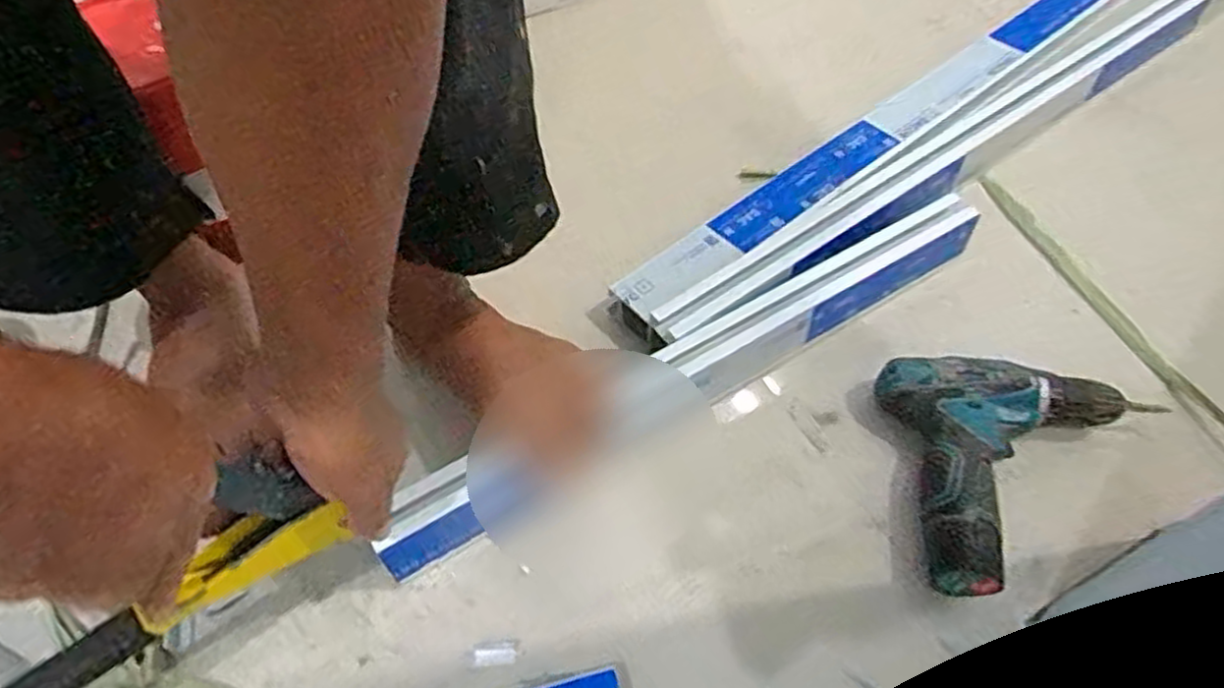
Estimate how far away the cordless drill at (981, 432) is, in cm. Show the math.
Edge pixels: (879, 407), (1167, 409)
Actual size ≈ 22.1 cm
Size in pixels = sqrt((1167 - 879)^2 + (409 - 407)^2) = 288 px
Focal length ≈ 750 px
Distance = focal length * actual size / size in pixels = 750 * 22.1 / 288 = 57.6 cm
